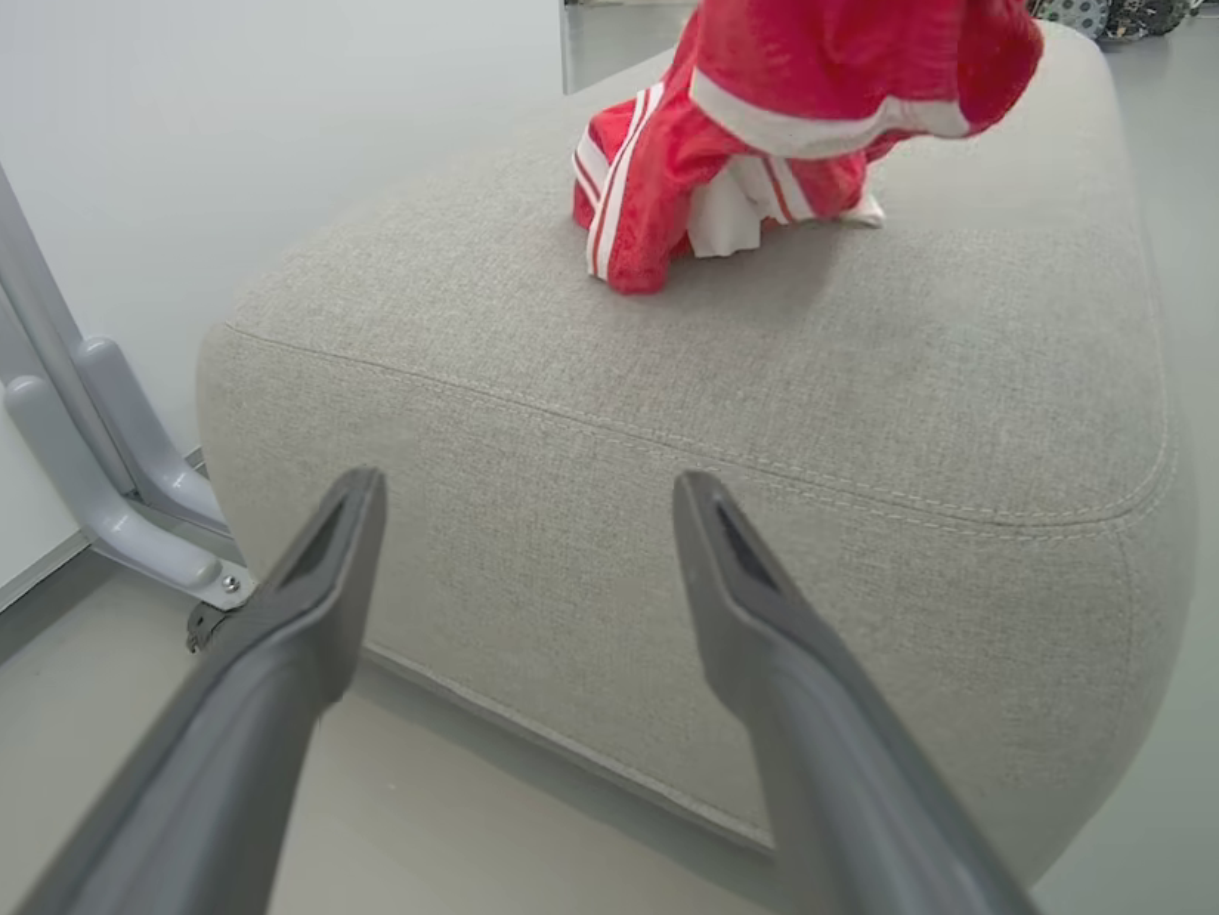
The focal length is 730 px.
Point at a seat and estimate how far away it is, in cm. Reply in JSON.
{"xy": [746, 388], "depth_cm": 31.2}
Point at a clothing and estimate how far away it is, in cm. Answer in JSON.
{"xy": [746, 136], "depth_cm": 27.4}
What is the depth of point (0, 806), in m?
0.551
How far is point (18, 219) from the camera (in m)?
0.578
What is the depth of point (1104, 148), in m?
0.489
